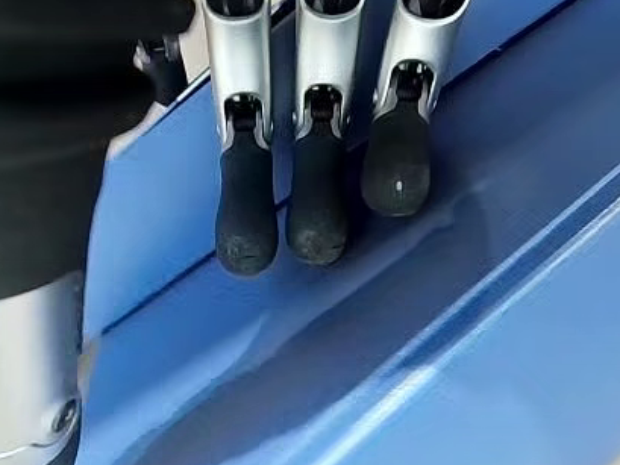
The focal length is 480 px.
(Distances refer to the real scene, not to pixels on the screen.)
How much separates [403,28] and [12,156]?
0.087m

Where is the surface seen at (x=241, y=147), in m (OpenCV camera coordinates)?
(-0.018, -0.022, 0.122)

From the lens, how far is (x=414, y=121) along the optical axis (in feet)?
0.375

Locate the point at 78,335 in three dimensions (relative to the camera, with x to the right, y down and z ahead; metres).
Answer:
(-0.039, 0.017, 0.077)

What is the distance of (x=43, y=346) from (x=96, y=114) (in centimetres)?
3.8

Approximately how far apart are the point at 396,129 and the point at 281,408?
2.63 inches

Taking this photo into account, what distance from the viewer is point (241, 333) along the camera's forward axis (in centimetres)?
13.1

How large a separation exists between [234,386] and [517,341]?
6.2cm

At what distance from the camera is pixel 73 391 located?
0.078 meters

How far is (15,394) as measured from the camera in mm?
70

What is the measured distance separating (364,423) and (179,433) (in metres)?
0.051

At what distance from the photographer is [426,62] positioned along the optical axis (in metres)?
0.113

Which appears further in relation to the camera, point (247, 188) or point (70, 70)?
point (247, 188)

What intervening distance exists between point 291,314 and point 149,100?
7.3cm

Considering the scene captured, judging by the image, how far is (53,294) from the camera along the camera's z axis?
68 millimetres

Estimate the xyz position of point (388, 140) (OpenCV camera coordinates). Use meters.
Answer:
(0.018, -0.021, 0.113)

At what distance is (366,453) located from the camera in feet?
0.299

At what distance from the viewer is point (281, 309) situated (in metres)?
0.128

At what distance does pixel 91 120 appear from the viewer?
56mm
